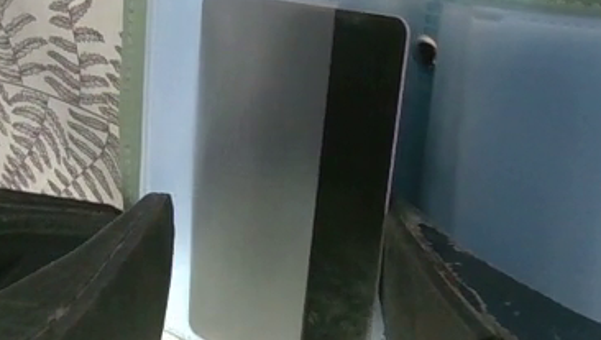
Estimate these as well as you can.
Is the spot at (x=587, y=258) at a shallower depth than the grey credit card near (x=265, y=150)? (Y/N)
Y.
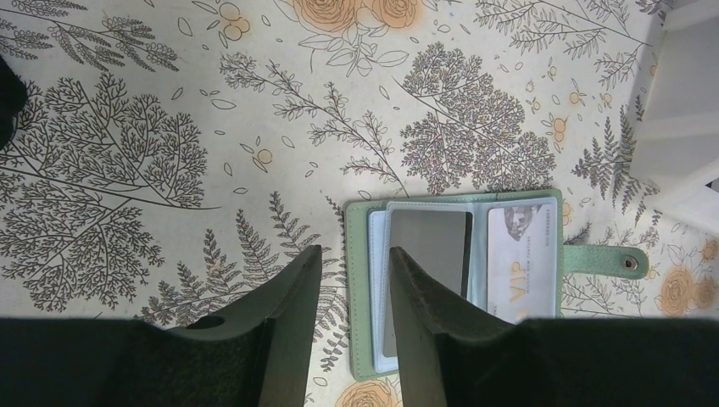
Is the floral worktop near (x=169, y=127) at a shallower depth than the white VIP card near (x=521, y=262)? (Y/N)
Y.
